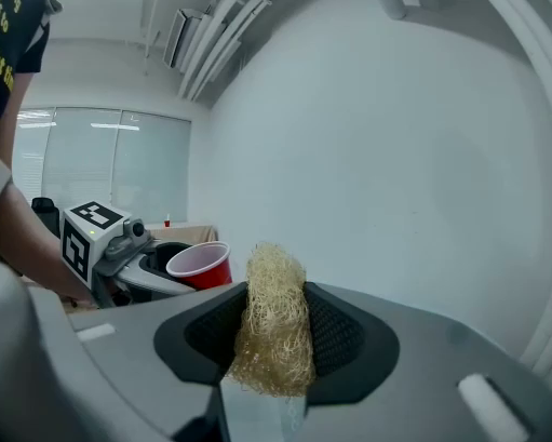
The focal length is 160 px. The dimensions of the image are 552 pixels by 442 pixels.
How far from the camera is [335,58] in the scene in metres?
0.625

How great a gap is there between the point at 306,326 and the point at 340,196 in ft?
2.479

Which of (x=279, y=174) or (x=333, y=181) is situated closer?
(x=333, y=181)

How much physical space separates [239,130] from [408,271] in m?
1.737

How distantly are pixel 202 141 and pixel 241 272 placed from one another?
84.44 inches

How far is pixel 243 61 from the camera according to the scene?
4.551ft

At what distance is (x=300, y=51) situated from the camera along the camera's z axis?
78.4 cm

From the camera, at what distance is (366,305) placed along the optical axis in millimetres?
73

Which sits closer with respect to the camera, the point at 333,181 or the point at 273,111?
the point at 333,181

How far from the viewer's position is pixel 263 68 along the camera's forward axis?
3.662 feet

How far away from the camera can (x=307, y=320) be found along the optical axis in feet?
0.322

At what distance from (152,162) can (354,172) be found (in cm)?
260.0

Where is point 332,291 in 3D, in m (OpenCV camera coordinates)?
(0.035, 0.045, 0.096)

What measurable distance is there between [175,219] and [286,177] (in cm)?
208.4

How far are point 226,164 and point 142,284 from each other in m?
1.808

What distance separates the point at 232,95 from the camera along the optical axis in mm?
1589

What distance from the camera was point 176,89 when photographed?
74.22 inches

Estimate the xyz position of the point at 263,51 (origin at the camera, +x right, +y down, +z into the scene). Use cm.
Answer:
(-14.0, -166.3, 109.7)

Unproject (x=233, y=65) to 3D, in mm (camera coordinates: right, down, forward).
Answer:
(-593, -2088, 1582)

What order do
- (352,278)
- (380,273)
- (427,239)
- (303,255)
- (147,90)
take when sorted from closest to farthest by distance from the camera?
(427,239), (380,273), (352,278), (303,255), (147,90)

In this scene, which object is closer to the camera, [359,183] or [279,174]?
[359,183]

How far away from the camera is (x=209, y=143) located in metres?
2.180

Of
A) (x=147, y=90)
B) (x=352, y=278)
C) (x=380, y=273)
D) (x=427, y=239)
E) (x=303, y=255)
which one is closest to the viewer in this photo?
(x=427, y=239)
